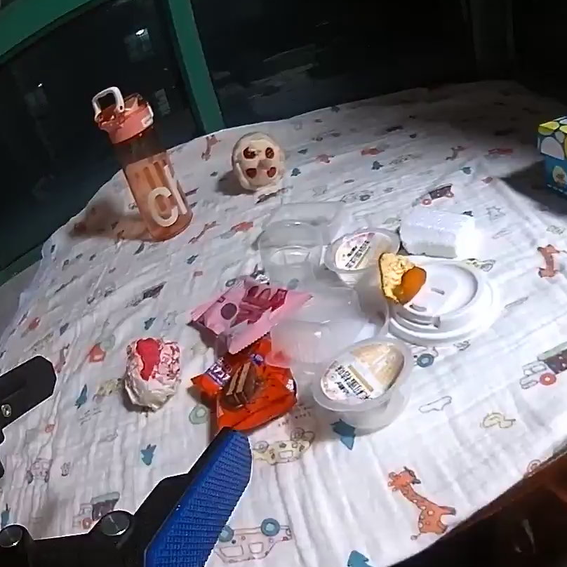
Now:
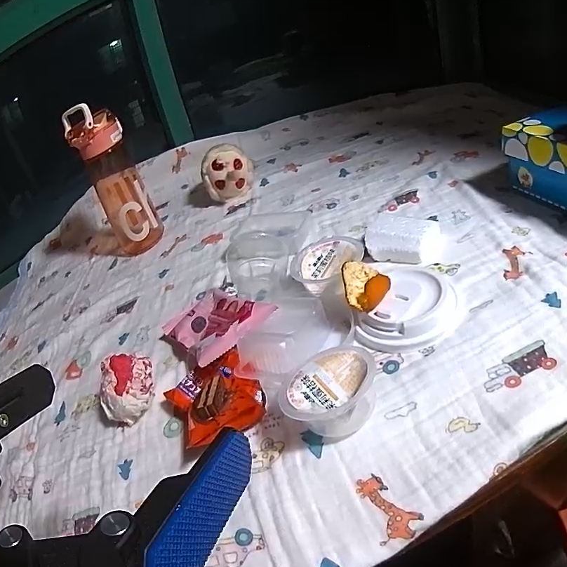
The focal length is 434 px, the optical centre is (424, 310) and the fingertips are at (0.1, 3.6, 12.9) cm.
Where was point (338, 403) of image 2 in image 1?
[373, 395]
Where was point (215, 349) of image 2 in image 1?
[247, 336]
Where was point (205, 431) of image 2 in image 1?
[234, 419]
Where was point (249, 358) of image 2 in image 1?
[281, 346]
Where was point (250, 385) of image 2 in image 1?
[282, 373]
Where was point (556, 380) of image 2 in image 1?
out of view
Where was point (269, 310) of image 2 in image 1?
[303, 299]
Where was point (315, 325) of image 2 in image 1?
[350, 315]
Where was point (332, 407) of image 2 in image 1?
[367, 398]
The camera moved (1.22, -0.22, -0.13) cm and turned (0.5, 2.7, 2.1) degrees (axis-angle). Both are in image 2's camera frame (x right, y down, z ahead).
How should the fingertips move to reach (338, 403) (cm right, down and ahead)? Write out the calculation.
In image 1: (373, 395)
Lens distortion: too large to triangulate
Depth ~ 27.0 cm
Right of the camera ~ -5.5 cm
Down from the camera ~ 6.0 cm
From the fingertips = (right, down, depth) - fingertips = (-5.5, 6.0, 27.0) - (0.1, 3.6, 12.9) = (-5.6, 2.4, 14.1) cm
Would the fingertips close on that exact spot? no
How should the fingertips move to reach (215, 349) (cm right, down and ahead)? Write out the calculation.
In image 1: (247, 336)
Lens distortion: too large to triangulate
Depth ~ 30.7 cm
Right of the camera ~ -16.2 cm
Down from the camera ~ 3.1 cm
From the fingertips = (right, down, depth) - fingertips = (-16.2, 3.1, 30.7) - (0.1, 3.6, 12.9) = (-16.3, -0.5, 17.8) cm
Would the fingertips close on that exact spot? no
